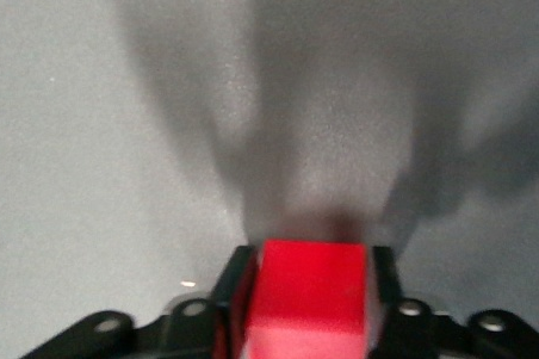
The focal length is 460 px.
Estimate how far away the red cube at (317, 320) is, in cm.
13.1
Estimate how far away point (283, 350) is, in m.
0.13
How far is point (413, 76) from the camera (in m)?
0.12
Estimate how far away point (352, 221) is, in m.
0.15
